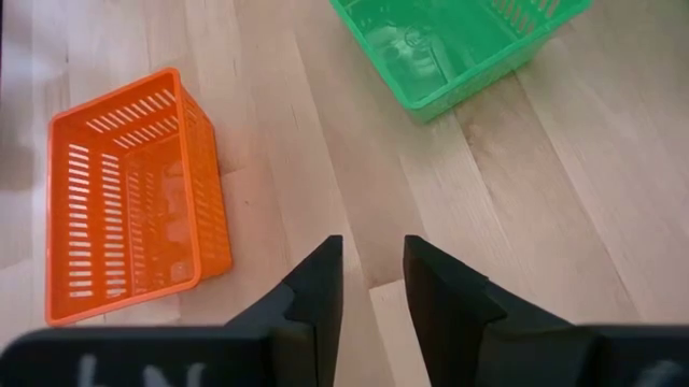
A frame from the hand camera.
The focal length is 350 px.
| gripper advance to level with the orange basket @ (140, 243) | 5.8 in |
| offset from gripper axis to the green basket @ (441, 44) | right by 2.4 in, up by 2.7 in |
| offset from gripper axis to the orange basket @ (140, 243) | left by 6.8 in, down by 3.0 in |
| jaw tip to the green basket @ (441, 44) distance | 8.0 in |
